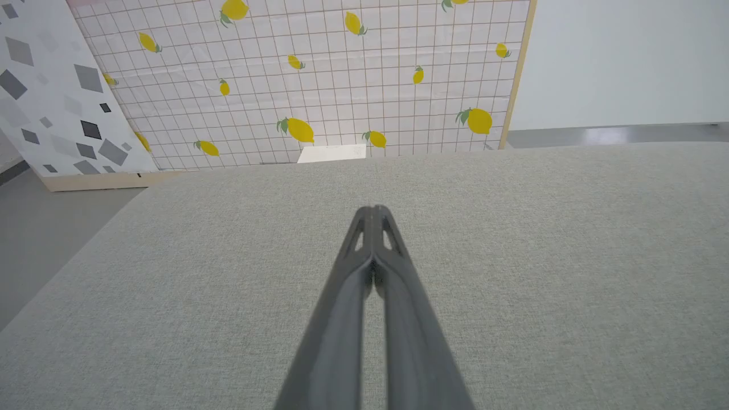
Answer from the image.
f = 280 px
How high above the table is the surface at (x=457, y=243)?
approximately 0 cm

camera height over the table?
approximately 22 cm

